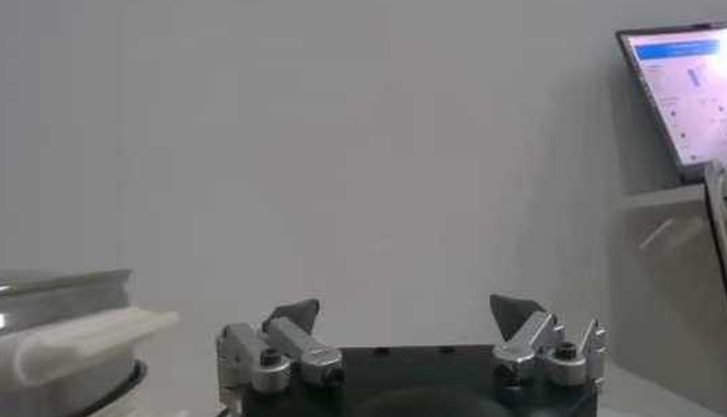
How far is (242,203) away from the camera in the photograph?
64.5cm

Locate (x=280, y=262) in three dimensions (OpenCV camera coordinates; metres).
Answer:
(-0.114, 0.075, 0.637)

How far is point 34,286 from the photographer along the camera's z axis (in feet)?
0.777

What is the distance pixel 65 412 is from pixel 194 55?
514 millimetres

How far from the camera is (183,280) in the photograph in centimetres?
63.5

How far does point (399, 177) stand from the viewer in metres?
0.641

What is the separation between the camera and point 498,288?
639 mm

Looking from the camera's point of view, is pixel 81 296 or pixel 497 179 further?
pixel 497 179

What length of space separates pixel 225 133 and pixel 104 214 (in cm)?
19.4

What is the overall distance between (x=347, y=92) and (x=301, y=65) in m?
0.075

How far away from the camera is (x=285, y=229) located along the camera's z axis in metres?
0.643

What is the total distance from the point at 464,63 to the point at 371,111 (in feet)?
0.510

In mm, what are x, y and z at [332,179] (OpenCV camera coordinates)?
(-42, -41, 639)

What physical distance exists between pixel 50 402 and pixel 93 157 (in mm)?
484

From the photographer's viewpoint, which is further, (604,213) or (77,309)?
(604,213)

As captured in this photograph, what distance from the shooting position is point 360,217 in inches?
25.09

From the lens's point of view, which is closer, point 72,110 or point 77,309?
point 77,309

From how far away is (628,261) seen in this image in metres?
0.646

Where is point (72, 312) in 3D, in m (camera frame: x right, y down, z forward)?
(-0.158, 0.056, 0.255)

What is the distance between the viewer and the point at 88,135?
63.1 centimetres

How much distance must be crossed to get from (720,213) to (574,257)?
0.765 ft
